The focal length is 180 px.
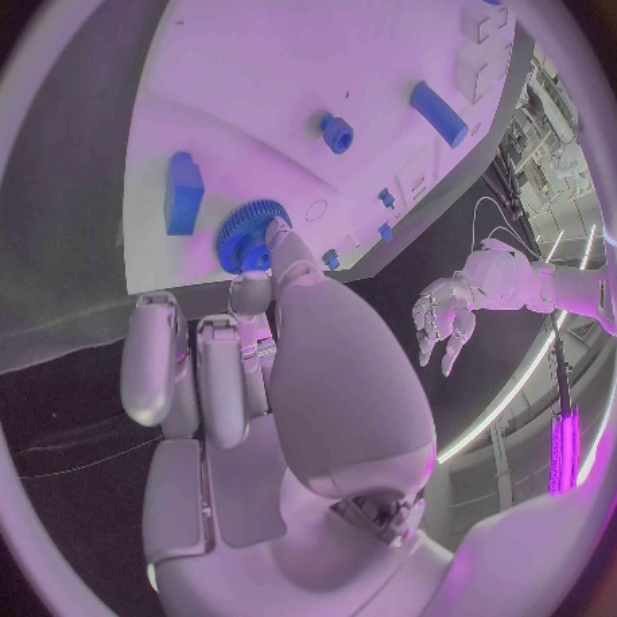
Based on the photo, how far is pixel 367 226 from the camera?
0.255m

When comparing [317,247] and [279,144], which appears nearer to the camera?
[279,144]

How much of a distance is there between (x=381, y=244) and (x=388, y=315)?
72.7 cm

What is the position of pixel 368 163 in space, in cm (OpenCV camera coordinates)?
(4.7, -8.8, 11.9)

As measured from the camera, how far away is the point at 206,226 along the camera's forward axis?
0.331 feet

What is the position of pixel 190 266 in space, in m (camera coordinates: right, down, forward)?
(-0.089, -0.026, 0.119)

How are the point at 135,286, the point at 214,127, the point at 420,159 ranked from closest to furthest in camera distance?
1. the point at 214,127
2. the point at 135,286
3. the point at 420,159

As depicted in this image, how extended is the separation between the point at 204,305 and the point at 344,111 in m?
0.190

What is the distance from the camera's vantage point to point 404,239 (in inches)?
19.91

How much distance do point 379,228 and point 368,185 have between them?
0.140m

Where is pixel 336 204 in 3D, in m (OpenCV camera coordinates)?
(0.027, -0.080, 0.163)

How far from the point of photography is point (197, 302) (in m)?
0.169

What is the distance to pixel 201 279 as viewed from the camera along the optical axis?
140 millimetres

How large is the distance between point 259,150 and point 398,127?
0.097 meters

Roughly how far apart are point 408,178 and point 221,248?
0.214 m

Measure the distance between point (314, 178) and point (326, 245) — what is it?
4.43 inches

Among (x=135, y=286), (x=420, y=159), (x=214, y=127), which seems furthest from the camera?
(x=420, y=159)

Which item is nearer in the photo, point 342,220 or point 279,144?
point 279,144

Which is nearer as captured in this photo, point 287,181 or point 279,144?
point 279,144

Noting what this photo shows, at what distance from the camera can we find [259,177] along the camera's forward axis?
0.095m

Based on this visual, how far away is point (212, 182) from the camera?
0.079 m

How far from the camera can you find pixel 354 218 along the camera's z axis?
0.213 metres

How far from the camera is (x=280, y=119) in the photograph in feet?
0.199
